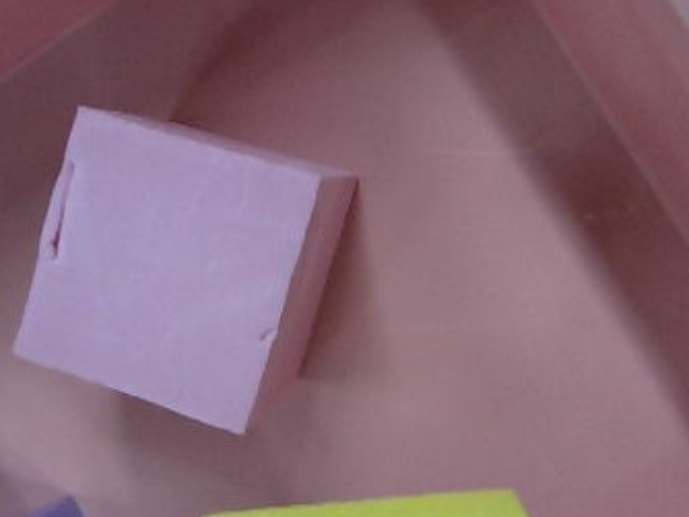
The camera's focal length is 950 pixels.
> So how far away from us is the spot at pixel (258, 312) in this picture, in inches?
8.6 inches
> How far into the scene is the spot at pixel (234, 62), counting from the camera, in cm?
27.6 centimeters
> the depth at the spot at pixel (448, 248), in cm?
27.2 centimeters
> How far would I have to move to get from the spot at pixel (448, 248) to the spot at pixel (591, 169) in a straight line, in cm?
4.5 centimeters
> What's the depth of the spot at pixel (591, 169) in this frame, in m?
0.265 meters
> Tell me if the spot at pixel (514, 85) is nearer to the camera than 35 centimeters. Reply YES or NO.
YES
